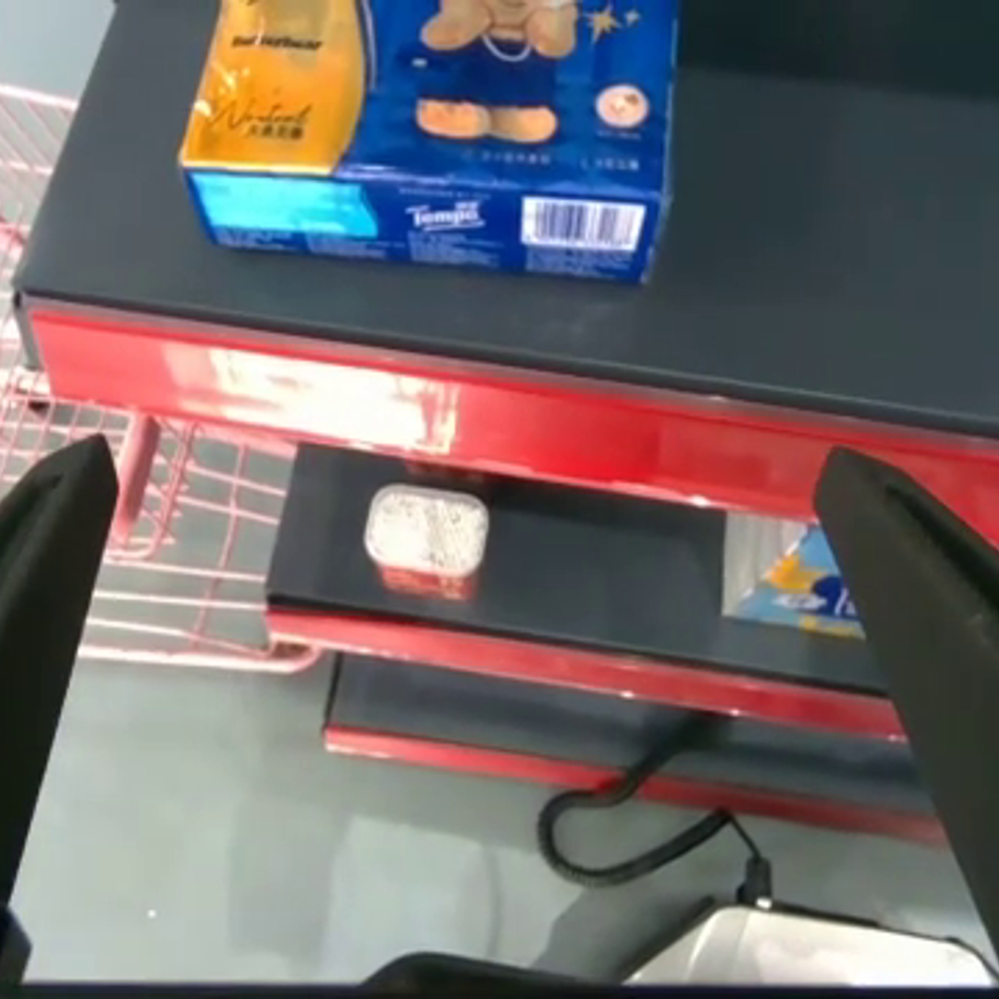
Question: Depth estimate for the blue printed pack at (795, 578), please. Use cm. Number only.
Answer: 60.5

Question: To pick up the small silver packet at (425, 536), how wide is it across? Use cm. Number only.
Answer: 8.6

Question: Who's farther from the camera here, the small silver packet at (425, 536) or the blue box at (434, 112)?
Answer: small silver packet

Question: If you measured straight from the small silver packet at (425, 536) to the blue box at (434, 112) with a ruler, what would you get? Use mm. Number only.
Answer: 401

